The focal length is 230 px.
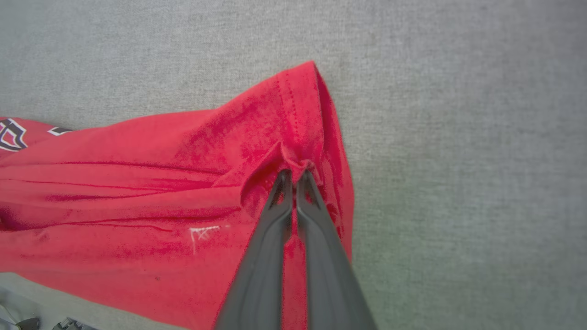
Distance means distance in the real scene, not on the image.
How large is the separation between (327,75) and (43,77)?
251 millimetres

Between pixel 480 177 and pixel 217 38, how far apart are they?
6.89 inches

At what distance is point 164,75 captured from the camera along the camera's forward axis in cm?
15.4

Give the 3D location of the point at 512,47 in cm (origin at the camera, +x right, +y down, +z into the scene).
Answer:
(11.6, -6.0, 11.2)

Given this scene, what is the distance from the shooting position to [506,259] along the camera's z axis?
0.105 meters

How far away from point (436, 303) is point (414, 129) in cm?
9.0

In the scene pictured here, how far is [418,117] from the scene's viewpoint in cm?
11.8

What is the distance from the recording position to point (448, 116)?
115 millimetres

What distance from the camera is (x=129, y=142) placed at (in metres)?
0.142

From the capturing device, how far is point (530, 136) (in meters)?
0.106

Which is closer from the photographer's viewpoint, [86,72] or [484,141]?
[484,141]

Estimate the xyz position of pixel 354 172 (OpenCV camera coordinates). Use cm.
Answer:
(3.3, 0.5, 12.2)

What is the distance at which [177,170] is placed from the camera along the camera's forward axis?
137 mm

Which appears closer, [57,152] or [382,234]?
[382,234]

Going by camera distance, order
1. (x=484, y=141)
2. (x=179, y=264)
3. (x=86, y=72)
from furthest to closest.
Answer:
(x=86, y=72)
(x=179, y=264)
(x=484, y=141)

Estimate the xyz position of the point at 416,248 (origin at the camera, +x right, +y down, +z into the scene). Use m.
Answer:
(0.064, 0.044, 0.114)

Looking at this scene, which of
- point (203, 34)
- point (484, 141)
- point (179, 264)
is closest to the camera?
point (484, 141)

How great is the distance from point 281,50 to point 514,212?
152 millimetres

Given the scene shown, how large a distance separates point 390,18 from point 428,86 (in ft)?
0.151

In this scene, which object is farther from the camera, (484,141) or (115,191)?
(115,191)

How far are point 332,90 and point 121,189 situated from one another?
0.145 meters

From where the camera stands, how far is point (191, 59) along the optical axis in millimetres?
151

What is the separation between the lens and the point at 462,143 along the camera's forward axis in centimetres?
11.3
